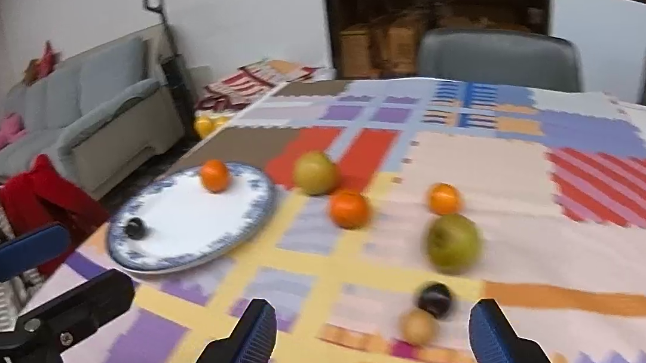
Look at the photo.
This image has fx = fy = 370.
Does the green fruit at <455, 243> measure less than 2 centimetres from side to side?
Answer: nope
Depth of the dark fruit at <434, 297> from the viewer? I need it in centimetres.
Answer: Maybe 26.0 centimetres.
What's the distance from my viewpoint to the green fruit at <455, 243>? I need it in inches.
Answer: 11.2 inches from the camera.
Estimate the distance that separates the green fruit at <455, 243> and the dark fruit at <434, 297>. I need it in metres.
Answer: Straight line: 0.049 metres.
